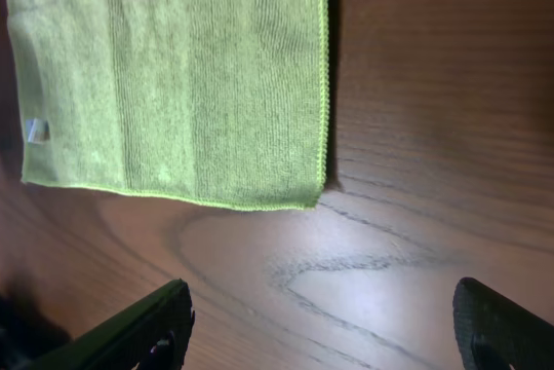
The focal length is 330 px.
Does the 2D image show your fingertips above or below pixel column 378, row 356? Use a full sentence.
The fingertips appear above pixel column 378, row 356 in the 2D image.
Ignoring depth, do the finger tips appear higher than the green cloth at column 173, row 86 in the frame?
No.
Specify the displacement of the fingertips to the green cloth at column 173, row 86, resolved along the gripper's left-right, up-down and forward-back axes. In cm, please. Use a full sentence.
The three-part move needed to put the fingertips on the green cloth is 9.5 centimetres to the left, 3.9 centimetres up and 15.0 centimetres forward.
